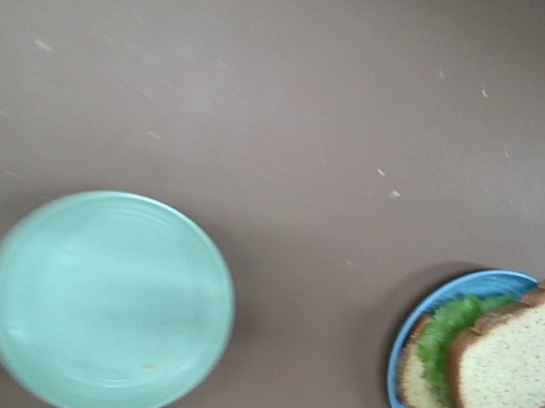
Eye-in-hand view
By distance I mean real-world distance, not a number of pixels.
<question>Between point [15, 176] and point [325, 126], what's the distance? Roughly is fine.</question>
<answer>0.26 m</answer>
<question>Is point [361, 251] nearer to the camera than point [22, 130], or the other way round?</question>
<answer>point [22, 130]</answer>
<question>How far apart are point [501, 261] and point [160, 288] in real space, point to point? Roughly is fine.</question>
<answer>0.34 m</answer>
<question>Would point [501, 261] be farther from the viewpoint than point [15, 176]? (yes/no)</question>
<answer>yes</answer>
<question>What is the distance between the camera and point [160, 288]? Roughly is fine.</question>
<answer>0.41 m</answer>
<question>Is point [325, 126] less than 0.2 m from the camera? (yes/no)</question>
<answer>no</answer>
